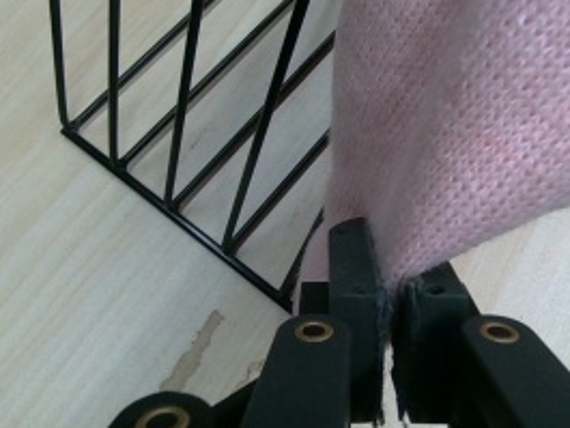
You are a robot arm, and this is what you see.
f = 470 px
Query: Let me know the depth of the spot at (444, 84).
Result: It's roughly 7.7 cm from the lens.
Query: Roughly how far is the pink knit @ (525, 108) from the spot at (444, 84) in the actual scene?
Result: ~1.4 cm
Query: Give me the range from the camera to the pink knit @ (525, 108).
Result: Maybe 7.0 cm.
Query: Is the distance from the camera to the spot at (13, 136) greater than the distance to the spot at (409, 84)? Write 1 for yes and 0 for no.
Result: 1
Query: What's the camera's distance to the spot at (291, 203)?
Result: Estimated at 21.7 cm.
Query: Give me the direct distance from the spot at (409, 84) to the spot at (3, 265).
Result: About 19.7 cm apart.
